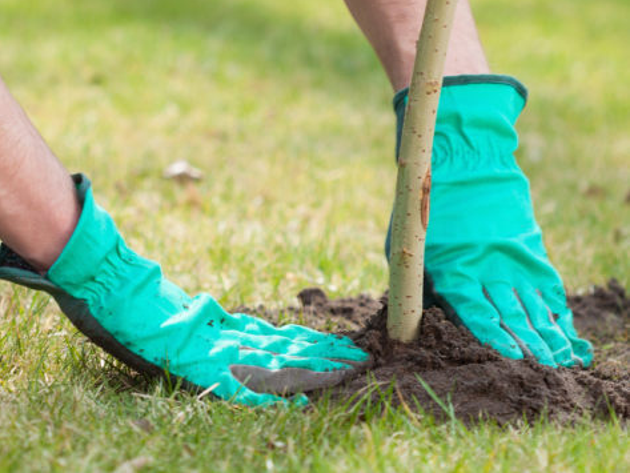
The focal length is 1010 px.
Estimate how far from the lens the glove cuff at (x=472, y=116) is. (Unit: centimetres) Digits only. 77
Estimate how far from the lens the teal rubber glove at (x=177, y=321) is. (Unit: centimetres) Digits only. 72
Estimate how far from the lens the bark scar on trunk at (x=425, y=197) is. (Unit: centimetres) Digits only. 68
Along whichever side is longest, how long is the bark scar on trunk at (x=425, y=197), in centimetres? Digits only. 4
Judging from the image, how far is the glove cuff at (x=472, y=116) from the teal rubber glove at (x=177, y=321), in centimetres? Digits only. 27
